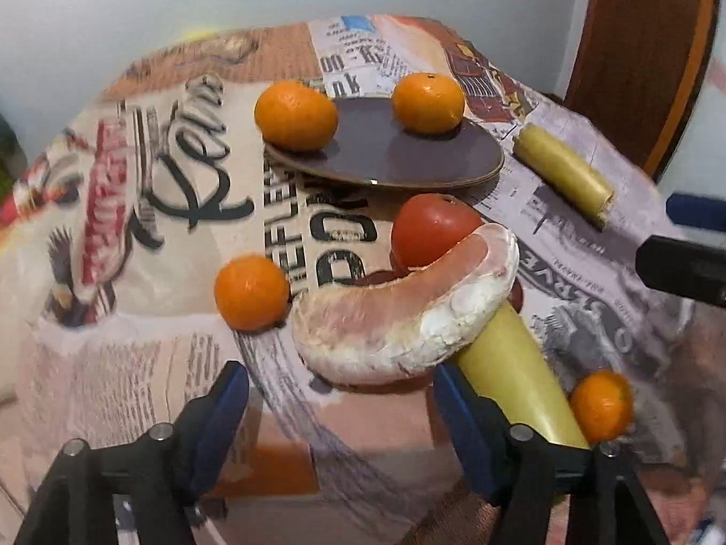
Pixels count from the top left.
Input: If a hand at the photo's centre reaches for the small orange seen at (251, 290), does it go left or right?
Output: left
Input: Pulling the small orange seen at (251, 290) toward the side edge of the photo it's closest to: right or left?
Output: left
